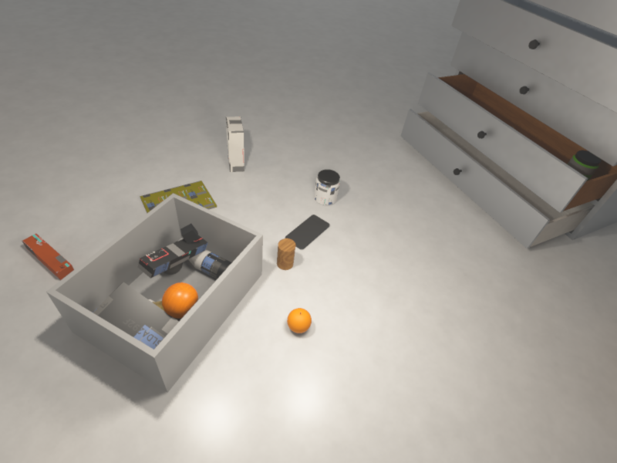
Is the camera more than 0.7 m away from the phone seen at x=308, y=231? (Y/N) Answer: Y.
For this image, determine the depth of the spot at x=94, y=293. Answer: 0.95 m.
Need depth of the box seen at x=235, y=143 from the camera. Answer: 1.38 m.
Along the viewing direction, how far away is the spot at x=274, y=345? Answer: 0.99 m.
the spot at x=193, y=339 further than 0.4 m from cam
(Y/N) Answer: Y.
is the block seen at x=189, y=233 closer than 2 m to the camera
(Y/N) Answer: Y.
